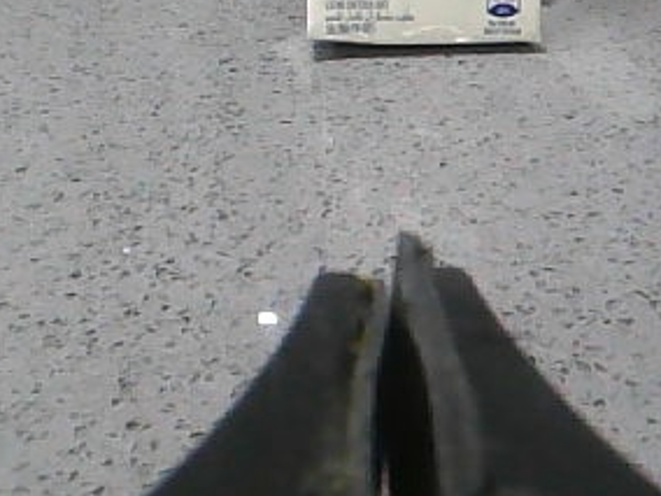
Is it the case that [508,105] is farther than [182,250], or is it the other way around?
[508,105]

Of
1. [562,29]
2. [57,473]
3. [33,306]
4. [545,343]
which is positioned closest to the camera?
[57,473]

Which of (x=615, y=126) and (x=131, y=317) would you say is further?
(x=615, y=126)

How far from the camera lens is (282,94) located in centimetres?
34.2

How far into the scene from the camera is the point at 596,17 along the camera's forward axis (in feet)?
1.248

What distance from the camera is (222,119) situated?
0.330 meters

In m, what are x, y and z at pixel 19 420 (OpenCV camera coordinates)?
(-0.059, 0.032, 0.230)

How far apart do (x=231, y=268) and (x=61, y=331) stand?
4.0 cm

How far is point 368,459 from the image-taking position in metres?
0.088

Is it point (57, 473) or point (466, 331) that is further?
point (57, 473)

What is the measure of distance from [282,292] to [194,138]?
0.260 feet

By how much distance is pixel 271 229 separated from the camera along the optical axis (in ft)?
0.921

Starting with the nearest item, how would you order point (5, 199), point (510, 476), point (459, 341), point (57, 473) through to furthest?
point (510, 476)
point (459, 341)
point (57, 473)
point (5, 199)

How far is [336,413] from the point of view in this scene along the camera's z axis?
0.086 m

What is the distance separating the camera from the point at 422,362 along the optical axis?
0.095 metres

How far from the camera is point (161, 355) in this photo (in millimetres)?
244

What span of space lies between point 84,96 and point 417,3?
0.105 metres

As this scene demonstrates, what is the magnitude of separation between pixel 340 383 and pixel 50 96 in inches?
10.93

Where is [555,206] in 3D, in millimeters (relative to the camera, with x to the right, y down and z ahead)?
(55, -10, 282)

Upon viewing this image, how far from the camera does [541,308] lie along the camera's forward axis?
0.249 m

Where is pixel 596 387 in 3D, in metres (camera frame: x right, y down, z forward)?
(0.052, 0.027, 0.228)

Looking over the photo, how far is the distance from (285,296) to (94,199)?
0.067 m

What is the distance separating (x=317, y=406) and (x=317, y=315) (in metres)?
0.018
